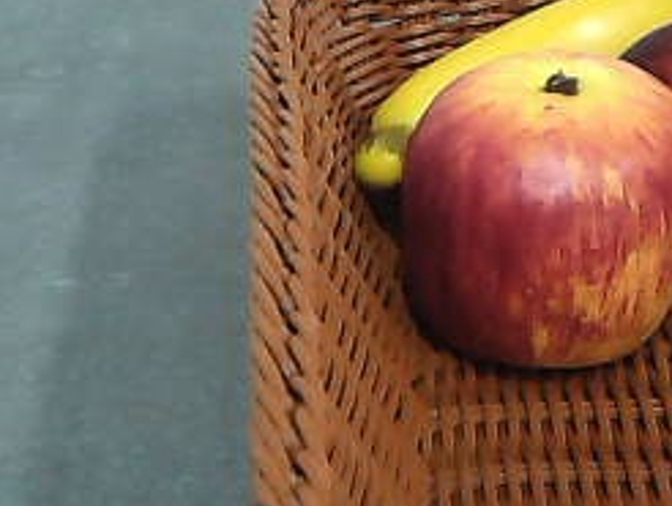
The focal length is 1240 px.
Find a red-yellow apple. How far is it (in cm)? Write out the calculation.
Position in the image: (553, 165)
Edges: (554, 53), (554, 365)
Span in pixels = 365 - 53 = 312 px
Real span: about 7.3 cm
Distance from the camera = focal length * real span / span in pixels = 1240 * 7.3 / 312 = 29.0 cm
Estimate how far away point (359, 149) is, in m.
0.357
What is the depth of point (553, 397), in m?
0.298
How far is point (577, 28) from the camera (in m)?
0.352
